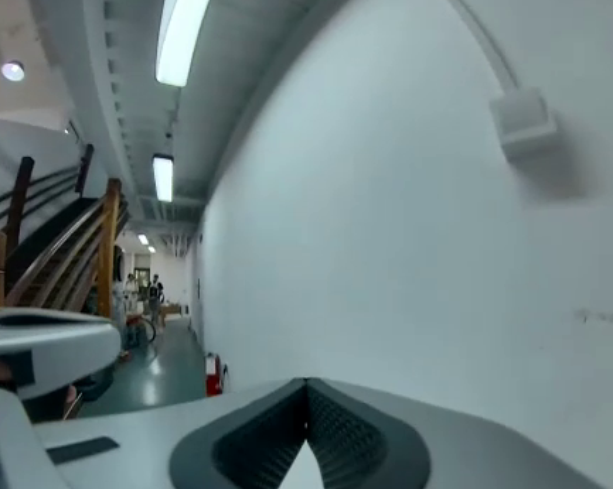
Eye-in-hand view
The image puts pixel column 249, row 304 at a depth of 108.3 cm.
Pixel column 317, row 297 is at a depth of 62.0 cm.
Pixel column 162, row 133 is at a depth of 174.9 cm.
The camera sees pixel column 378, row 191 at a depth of 46.5 cm.
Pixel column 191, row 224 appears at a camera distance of 364.1 cm.
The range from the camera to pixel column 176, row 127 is 172.4 cm.
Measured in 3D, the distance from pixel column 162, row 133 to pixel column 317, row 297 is 220.9 cm.
